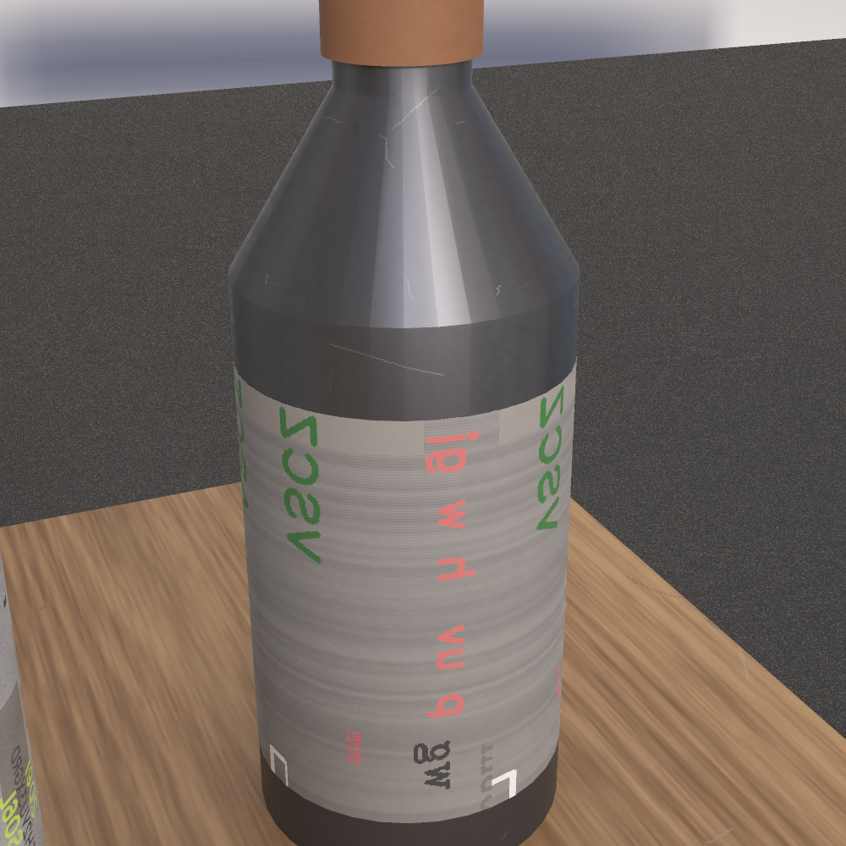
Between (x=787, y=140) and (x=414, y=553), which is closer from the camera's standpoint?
(x=414, y=553)

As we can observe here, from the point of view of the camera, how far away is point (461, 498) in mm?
252

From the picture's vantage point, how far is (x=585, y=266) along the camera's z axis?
9.326ft

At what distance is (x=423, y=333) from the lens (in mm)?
237

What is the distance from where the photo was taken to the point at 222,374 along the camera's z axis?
7.587 ft

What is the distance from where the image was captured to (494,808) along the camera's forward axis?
0.940 feet

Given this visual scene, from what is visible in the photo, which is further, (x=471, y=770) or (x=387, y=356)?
(x=471, y=770)

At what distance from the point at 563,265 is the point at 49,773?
17.2 centimetres

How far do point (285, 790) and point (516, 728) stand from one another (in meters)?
0.053

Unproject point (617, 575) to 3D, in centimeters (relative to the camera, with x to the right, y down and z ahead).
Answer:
(5.7, 4.5, 40.0)

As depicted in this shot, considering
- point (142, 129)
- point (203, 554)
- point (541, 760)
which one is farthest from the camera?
point (142, 129)

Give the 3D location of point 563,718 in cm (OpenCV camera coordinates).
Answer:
(3.5, 7.4, 33.8)

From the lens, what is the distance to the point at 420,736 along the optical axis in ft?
0.893

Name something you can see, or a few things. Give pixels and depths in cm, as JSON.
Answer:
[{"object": "bottle", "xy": [405, 451], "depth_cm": 24.6}]

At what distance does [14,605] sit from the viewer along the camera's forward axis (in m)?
0.386

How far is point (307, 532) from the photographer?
259 mm

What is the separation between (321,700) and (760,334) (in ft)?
7.546
